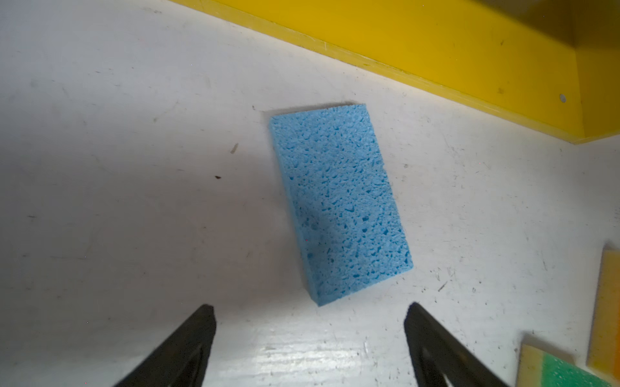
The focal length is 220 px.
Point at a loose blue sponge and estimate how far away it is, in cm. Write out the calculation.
Pixel: (339, 201)
Edge pixels: (319, 109), (363, 288)
Apparent size = √((363 - 319)² + (288 - 109)²) = 184 px
Actual size ≈ 12.1 cm
Distance = focal length × actual size / apparent size = 220 × 12.1 / 184 = 14.5 cm
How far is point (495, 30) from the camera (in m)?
0.222
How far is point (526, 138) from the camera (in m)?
0.227
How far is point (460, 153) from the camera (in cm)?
20.1
